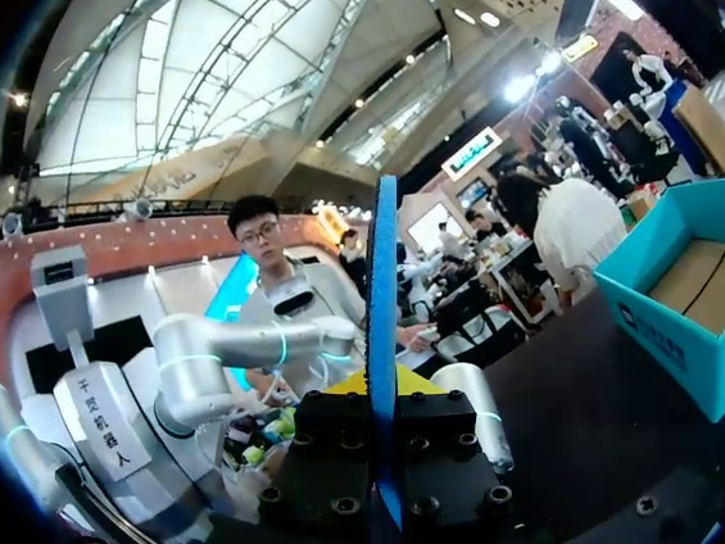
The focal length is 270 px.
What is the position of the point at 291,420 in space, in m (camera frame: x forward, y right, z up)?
(1.746, -0.543, -1.094)

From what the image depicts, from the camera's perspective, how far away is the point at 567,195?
76.0cm

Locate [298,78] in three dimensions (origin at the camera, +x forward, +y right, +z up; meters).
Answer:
(3.958, -1.269, 3.527)

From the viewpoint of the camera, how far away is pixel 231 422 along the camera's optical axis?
184.7 centimetres

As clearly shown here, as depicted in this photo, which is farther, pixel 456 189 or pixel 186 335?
pixel 456 189

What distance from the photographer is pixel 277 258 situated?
3.069 ft

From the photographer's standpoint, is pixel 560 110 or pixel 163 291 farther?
pixel 560 110

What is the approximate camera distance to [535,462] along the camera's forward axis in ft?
0.91

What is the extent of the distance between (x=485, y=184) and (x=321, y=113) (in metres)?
4.30

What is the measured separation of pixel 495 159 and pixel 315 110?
4426 mm

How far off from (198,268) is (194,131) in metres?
2.58

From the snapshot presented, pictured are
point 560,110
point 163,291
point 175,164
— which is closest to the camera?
point 163,291

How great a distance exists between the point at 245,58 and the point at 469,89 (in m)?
5.03

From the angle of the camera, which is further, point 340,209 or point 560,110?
point 340,209

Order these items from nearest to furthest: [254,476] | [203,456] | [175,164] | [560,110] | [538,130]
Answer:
[203,456]
[254,476]
[560,110]
[175,164]
[538,130]

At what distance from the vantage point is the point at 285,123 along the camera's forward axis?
4.67 m

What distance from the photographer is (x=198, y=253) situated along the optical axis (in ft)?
9.46

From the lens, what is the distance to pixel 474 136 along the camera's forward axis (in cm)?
589.1

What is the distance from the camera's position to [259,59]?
317.7cm

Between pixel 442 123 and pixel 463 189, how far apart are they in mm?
1823

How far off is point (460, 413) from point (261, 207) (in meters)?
0.95

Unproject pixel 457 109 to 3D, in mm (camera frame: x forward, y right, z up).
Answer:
(5623, 2315, 4109)

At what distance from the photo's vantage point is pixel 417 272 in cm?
321.5
